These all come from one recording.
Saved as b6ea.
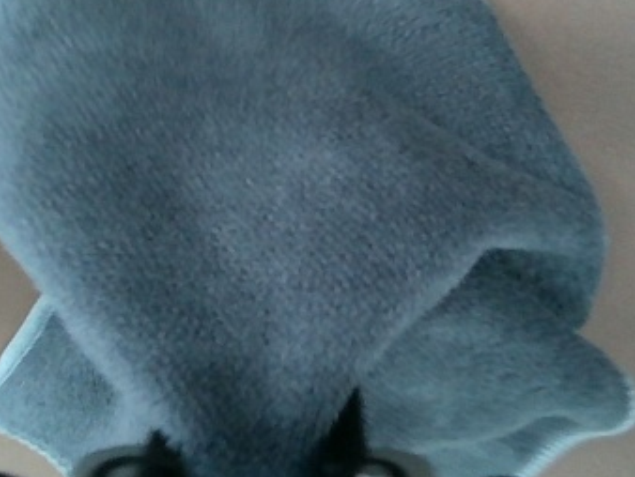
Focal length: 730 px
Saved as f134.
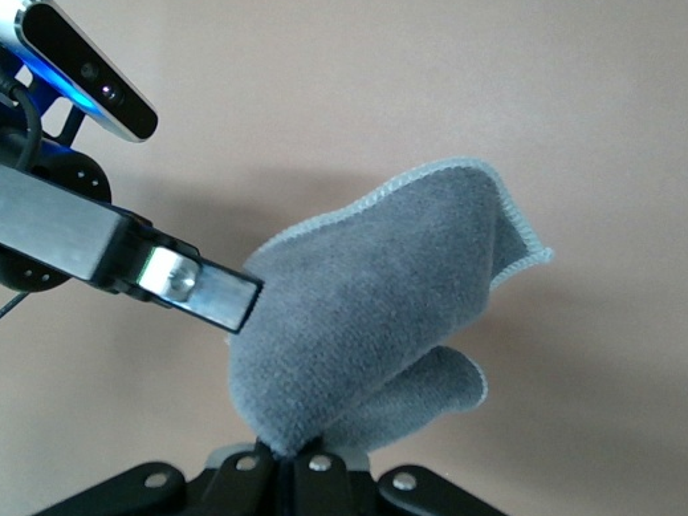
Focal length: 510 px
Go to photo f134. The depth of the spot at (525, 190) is 414 millimeters.
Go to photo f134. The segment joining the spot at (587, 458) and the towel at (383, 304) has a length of 356 millimeters.
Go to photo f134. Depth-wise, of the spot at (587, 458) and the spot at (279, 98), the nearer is the spot at (587, 458).
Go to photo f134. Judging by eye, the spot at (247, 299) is 161 millimeters from the camera.
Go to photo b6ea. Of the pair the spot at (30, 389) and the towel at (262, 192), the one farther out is the spot at (30, 389).
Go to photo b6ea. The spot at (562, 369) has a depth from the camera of 181 millimeters.
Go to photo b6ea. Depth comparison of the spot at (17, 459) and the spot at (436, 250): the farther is the spot at (17, 459).
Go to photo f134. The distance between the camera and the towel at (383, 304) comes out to 142 millimeters.
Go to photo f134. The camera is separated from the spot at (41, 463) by 642 millimeters.
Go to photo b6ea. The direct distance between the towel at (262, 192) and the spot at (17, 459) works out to 158 millimeters.
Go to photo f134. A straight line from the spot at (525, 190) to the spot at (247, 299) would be 316 millimeters long.
